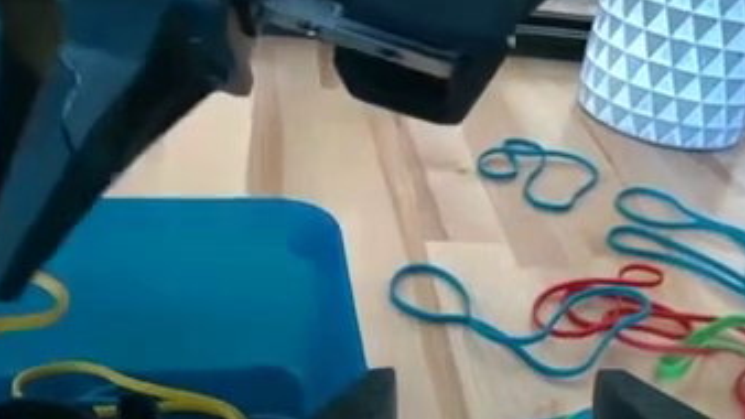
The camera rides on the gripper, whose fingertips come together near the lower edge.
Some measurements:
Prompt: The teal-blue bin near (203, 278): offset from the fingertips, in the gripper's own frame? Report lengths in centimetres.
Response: left by 8.9, down by 2.9 and forward by 13.1

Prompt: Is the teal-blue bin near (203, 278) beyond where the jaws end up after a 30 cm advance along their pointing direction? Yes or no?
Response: No

